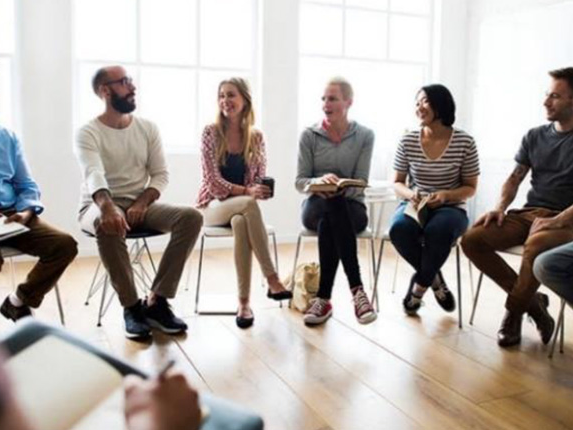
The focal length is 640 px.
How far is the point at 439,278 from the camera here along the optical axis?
3.37 m

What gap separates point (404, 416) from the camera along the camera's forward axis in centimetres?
213

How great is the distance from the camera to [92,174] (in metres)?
3.00

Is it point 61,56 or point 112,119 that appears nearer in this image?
point 112,119

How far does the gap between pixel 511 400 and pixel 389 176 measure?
343 centimetres

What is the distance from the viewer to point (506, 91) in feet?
17.6

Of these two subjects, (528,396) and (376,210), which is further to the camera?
(376,210)

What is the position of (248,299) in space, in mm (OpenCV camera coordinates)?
(-189, 420, 3190)

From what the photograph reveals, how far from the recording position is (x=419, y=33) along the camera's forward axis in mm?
5910

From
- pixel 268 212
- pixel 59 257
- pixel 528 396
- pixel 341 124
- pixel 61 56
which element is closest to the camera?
pixel 528 396

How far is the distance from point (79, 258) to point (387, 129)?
2.88m

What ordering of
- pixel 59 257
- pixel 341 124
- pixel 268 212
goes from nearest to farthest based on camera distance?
pixel 59 257 → pixel 341 124 → pixel 268 212

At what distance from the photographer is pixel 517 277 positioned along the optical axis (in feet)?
9.53

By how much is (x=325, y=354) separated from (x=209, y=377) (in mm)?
533

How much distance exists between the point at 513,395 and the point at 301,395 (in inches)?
30.1

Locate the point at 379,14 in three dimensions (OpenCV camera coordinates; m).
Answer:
(0.83, -1.79, 5.70)

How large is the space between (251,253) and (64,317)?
0.98 meters

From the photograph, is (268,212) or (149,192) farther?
(268,212)

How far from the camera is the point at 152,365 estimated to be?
2586 mm

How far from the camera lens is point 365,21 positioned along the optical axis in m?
5.65

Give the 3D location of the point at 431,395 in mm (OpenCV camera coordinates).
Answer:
(522, 649, 2300)

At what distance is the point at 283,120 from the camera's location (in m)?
5.25

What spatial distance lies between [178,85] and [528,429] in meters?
3.83
